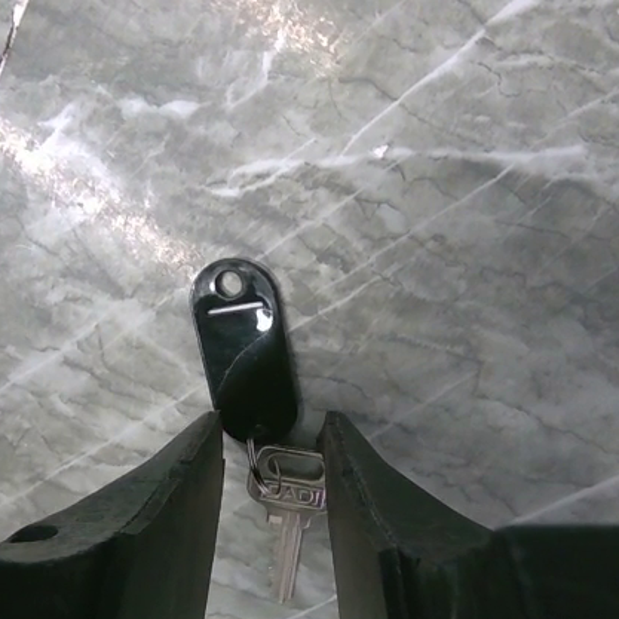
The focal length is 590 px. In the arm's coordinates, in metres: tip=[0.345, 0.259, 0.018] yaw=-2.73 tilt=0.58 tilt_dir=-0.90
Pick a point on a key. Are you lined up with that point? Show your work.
Key: at (288, 489)
Going straight down, the gripper lands at: (271, 424)
Offset right in the image ≈ 0.003 m
Offset up in the image ≈ -0.020 m
Image right, in the arm's axes = (cos(yaw), sin(yaw)) = (cos(-2.73), sin(-2.73)) = (-0.916, -0.400)
Image up, in the arm's axes = (-sin(yaw), cos(yaw)) = (0.400, -0.916)
Move = offset right × image right + offset up × image up = 0.003 × (-0.916, -0.400) + (-0.020) × (0.400, -0.916) = (-0.011, 0.017) m
Target = tip + move = (0.345, 0.259) + (-0.011, 0.017) = (0.334, 0.276) m
Length of the move = √((-0.011)² + 0.017²) = 0.02025 m
Lined up (within 0.02 m)? 0.02025 ≥ 0.02, so no
